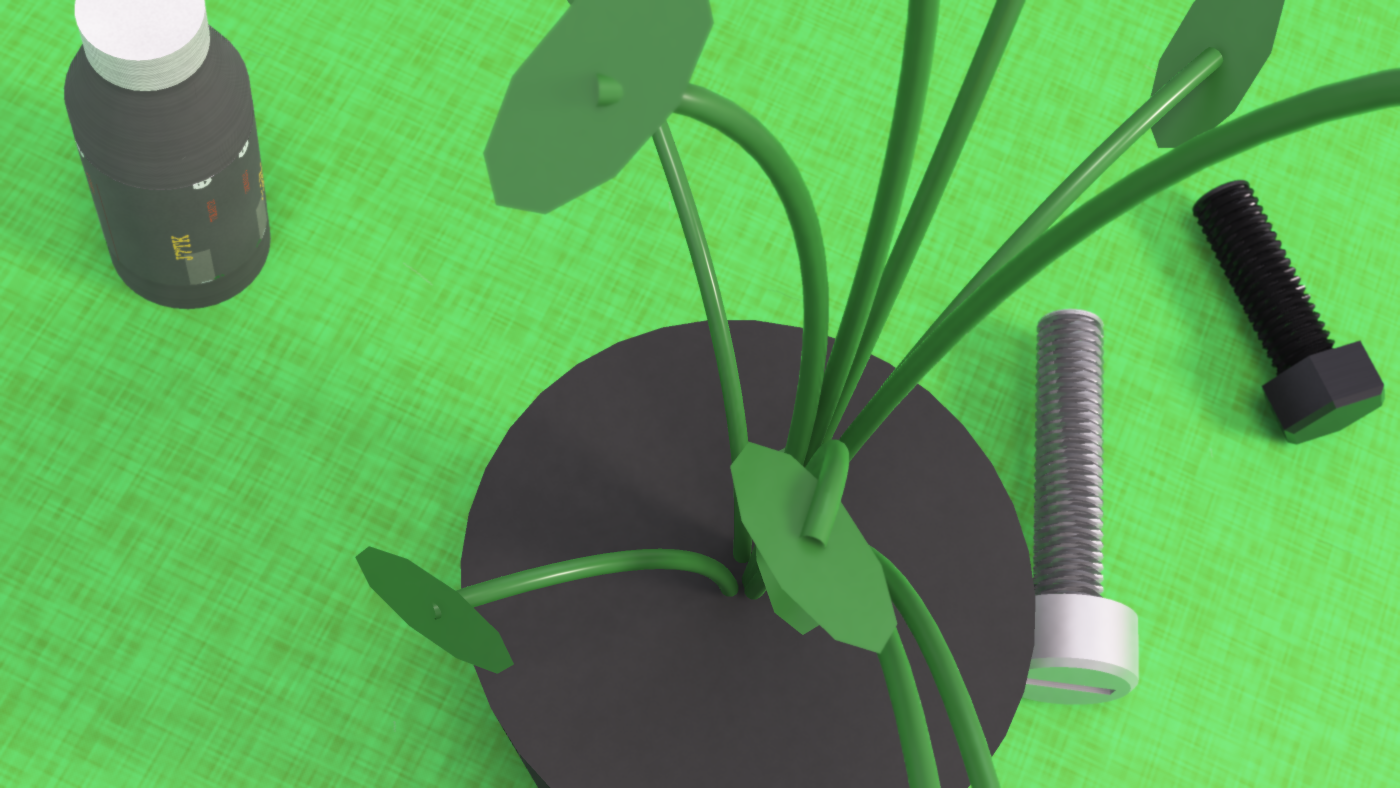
As for pixel 896,634 and the bottle at 169,149, the farther away is the bottle at 169,149.
The camera sees pixel 84,630 at a depth of 50 cm.
The distance from the camera to the bolt at 1070,525 is 52 cm.
The direct distance between the bolt at 1070,525 and the bottle at 169,149 works out to 26 cm.
Comparing how far pixel 501,496 and pixel 465,667 are from the camera, the farther is pixel 465,667.
The vector from pixel 896,634 to pixel 501,496 has a length of 15 cm.
The estimated depth of pixel 152,271 from the camera is 52 cm.
Measured point to point, pixel 84,630 and pixel 764,33 are 28 cm apart.
